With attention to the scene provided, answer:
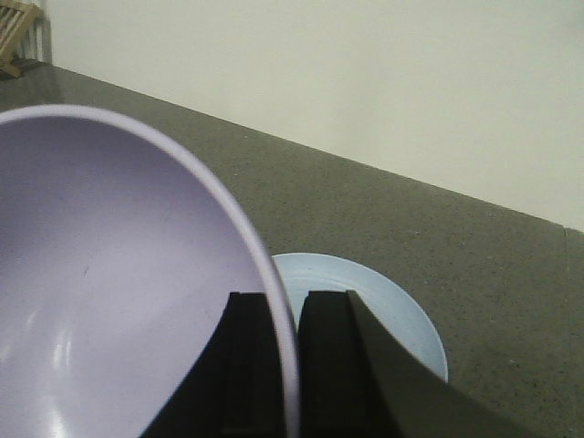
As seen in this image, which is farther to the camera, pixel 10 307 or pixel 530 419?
pixel 530 419

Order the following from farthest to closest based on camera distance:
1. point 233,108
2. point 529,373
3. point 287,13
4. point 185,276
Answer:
1. point 233,108
2. point 287,13
3. point 529,373
4. point 185,276

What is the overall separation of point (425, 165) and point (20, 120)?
25.14 inches

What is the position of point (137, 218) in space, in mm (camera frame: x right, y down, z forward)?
(-50, 5, 144)

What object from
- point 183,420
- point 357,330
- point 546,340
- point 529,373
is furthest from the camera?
point 546,340

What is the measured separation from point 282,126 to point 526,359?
502 mm

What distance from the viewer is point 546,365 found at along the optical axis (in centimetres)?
43.6

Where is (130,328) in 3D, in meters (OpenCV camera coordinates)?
(-0.055, 0.042, 0.152)

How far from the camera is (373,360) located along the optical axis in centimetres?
8.3

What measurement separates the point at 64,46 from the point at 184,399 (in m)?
1.018

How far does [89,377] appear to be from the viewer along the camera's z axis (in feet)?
0.497

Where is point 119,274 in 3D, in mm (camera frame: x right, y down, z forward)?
(-59, 24, 154)

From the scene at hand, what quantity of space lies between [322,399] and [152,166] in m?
0.079

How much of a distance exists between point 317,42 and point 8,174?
1.995 feet

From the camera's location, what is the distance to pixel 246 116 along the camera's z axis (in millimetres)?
799

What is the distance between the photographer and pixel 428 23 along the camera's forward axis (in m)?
0.602

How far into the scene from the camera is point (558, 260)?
57.5 centimetres

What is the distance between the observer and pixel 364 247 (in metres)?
0.553

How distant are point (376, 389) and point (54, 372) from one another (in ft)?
0.405

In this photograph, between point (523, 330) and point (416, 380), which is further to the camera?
point (523, 330)

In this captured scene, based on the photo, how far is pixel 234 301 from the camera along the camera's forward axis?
0.105 m

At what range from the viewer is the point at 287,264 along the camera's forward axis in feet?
1.564

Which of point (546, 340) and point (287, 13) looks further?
point (287, 13)
